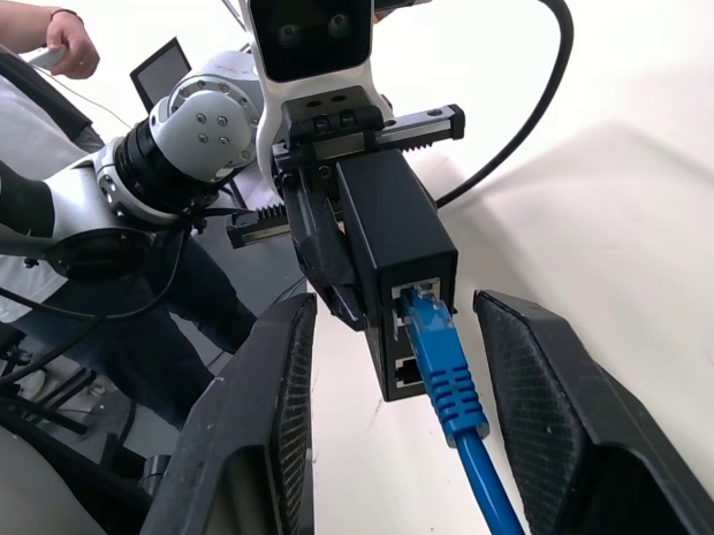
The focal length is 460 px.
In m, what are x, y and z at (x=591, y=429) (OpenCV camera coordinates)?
(0.030, 0.021, 0.059)

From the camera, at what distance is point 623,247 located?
9.07 inches

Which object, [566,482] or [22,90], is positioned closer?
[566,482]

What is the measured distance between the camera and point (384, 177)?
136mm

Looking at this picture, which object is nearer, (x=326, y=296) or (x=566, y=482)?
(x=566, y=482)

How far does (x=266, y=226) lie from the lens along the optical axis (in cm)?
18.4

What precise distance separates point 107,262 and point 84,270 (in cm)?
1.5

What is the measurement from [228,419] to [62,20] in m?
0.997

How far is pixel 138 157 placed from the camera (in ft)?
0.896

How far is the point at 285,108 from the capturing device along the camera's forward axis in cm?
16.9

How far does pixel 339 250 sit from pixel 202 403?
0.259 ft

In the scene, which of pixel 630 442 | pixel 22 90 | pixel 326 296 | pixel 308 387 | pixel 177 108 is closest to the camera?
pixel 630 442

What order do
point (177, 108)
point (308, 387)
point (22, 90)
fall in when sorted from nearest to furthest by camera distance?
point (308, 387)
point (177, 108)
point (22, 90)

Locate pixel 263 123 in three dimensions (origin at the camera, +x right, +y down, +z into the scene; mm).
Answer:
(-37, -57, 179)

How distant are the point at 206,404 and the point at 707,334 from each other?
203 mm

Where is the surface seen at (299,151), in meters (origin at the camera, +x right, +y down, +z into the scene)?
(-0.021, -0.042, 0.164)

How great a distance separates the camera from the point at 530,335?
0.244ft

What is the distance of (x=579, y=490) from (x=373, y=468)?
17.1cm

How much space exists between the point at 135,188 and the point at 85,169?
0.045 metres

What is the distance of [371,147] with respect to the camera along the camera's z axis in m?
0.171

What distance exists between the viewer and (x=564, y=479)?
63 millimetres

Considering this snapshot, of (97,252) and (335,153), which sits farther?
(97,252)

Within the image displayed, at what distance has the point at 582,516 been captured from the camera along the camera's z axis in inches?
2.48
